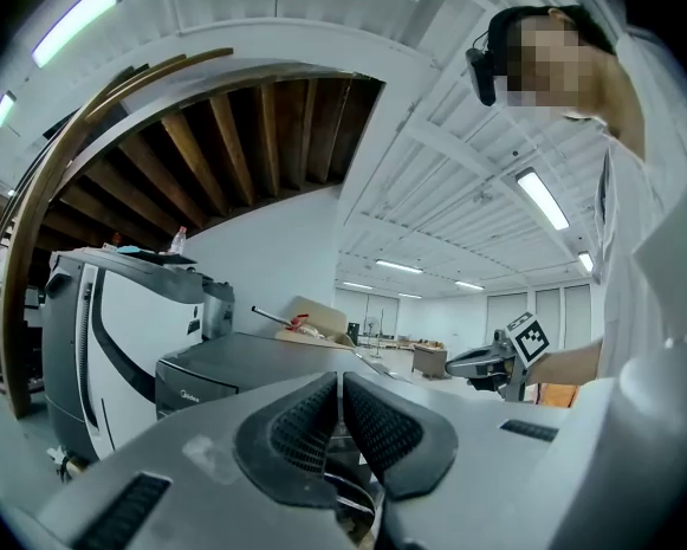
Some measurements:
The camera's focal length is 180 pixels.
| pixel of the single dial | can't see any single dial |
| machine visible | yes |
| the spot at x=202, y=212 depth value | 1.4 m |
